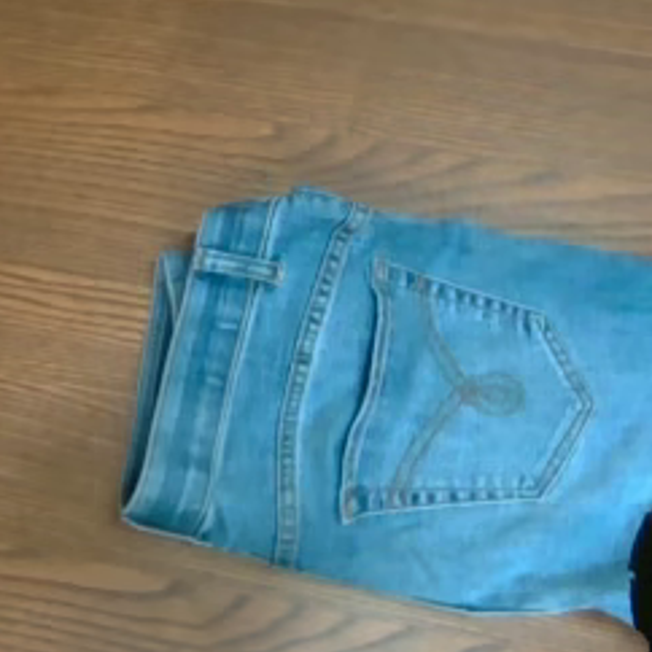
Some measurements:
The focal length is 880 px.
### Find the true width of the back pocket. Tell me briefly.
I'd estimate 12 cm.

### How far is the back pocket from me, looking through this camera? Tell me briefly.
51 cm or so.

